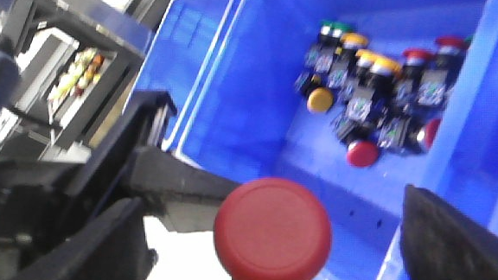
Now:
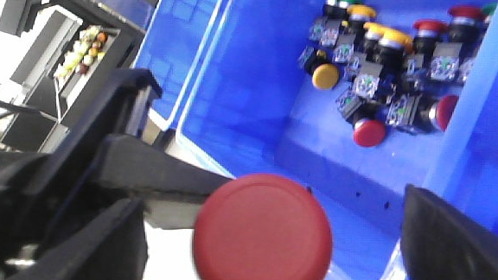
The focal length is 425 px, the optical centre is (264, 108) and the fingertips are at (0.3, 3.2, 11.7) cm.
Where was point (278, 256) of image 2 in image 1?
[285, 243]
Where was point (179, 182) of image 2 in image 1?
[197, 187]
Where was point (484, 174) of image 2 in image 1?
[465, 189]
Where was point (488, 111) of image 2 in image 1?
[467, 132]
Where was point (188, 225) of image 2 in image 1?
[202, 228]
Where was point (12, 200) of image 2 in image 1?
[56, 199]
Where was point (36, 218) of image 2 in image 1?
[77, 215]
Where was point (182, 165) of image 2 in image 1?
[200, 173]
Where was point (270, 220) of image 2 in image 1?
[279, 215]
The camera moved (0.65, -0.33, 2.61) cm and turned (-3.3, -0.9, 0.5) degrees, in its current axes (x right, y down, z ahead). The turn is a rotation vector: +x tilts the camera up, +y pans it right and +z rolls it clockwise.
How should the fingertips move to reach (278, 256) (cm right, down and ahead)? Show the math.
In image 1: (285, 243)
Lens distortion: small
Without the rotation = (285, 243) rotated by (3.3, 0.9, -0.5) degrees = (292, 216)
Shift in y = 216 - 256 = -40 px
Pixels from centre = 216 - 108 = 108 px
Depth = (focal length · move down - pixels from centre · move ahead) / shift = (425 · (-0.33) - 108 · 2.61) / (-40) = (-140.25 - 281.88) / (-40) = -422.13 / (-40) = 10.6 cm
Right of the camera = (x - centre x) · depth / focal length = (278 - 264) · 10.6 / 425 = 0.3 cm
Down from the camera = (y - centre y) · depth / focal length = (256 - 108) · 10.6 / 425 = 3.7 cm
From the fingertips = (right, down, depth) - fingertips = (0.3, 3.7, 10.6) - (0.3, 3.2, 11.7) = (0.0, 0.5, -1.1) cm
Would the fingertips close on that exact spot? yes
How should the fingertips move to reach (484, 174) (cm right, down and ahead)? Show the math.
In image 1: (465, 189)
Lens distortion: small, but there's too little parallax to triangulate reliably
Depth by eye ≈ 24.2 cm
Right of the camera = (x - centre x) · depth / focal length = (484 - 264) · 24.2 / 425 = 12.5 cm
Down from the camera = (y - centre y) · depth / focal length = (174 - 108) · 24.2 / 425 = 3.8 cm
From the fingertips = (right, down, depth) - fingertips = (12.5, 3.8, 24.2) - (0.3, 3.2, 11.7) = (12.2, 0.6, 12.5) cm
Would the fingertips close on that exact spot? no
